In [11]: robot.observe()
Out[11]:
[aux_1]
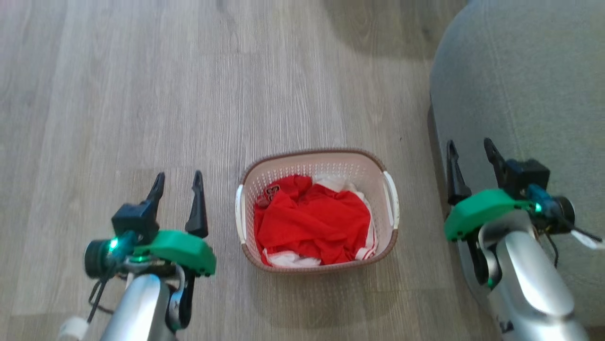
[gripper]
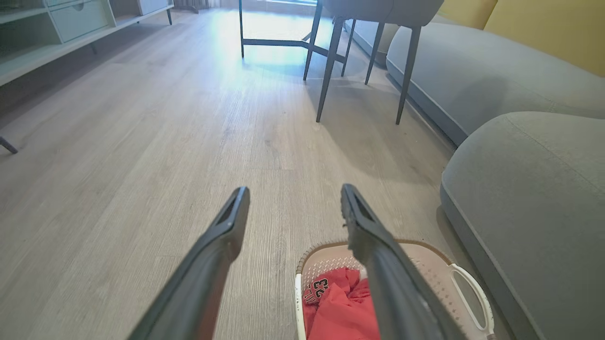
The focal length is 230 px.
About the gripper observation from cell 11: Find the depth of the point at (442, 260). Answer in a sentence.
That's 0.42 m.
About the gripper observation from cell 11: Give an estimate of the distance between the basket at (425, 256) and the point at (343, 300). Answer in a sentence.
That's roughly 0.18 m.
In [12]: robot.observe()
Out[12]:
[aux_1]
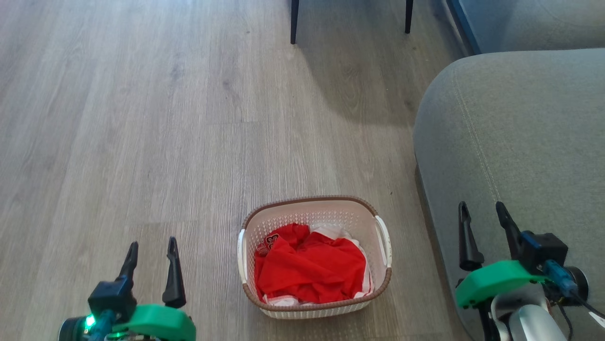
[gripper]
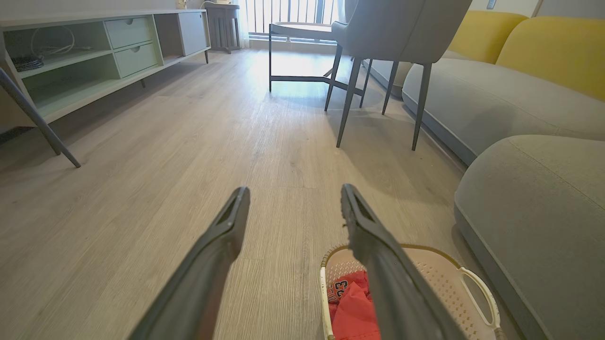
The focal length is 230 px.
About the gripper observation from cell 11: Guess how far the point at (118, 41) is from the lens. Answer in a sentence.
I'd estimate 1.64 m.
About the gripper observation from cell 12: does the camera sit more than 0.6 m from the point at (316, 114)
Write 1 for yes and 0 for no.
1
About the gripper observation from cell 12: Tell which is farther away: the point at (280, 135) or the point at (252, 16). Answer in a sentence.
The point at (252, 16) is further away.
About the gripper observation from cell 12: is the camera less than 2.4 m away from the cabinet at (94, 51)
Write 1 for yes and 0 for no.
1
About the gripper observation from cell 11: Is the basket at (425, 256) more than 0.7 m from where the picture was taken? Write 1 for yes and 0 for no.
0
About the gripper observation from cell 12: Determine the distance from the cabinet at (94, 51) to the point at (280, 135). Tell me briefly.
About 1.06 m apart.
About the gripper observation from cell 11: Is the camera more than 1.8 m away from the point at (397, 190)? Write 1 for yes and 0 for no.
0
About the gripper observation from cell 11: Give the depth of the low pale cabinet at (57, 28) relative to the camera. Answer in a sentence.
That's 1.00 m.
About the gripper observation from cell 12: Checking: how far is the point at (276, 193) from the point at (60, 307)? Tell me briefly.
About 0.63 m, straight-line.
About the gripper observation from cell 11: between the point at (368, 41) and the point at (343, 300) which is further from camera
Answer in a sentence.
The point at (368, 41) lies farther out.
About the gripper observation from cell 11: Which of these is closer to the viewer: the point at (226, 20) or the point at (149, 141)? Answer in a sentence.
The point at (149, 141) is closer to the camera.
